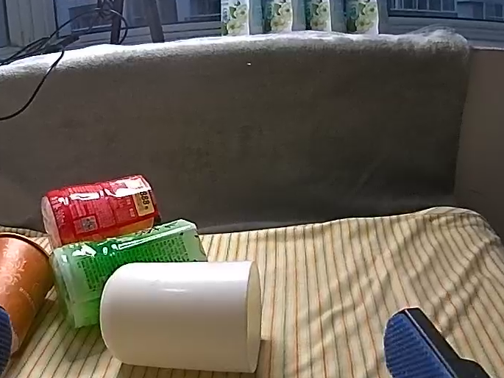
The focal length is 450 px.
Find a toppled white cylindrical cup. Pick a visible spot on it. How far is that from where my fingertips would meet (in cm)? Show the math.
Where the fingertips would meet: at (197, 305), depth ≈ 12.9 cm
Toppled white cylindrical cup: at (165, 314), depth ≈ 25.9 cm
Ahead = object depth − fingertip depth = 25.9 − 12.9 = 13.0 cm
Right of the fingertips ≈ -1.8 cm
Down from the fingertips ≈ 4.2 cm
Distance = √(ahead² + right² + down²) = √(13.0² + (-1.8)² + 4.2²) = 13.8 cm
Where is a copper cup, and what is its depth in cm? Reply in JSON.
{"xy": [9, 274], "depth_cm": 31.8}
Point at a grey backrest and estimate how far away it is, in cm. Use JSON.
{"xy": [271, 128], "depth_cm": 48.7}
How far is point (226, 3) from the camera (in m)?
0.625
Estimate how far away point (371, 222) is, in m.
0.428
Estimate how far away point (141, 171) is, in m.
0.520
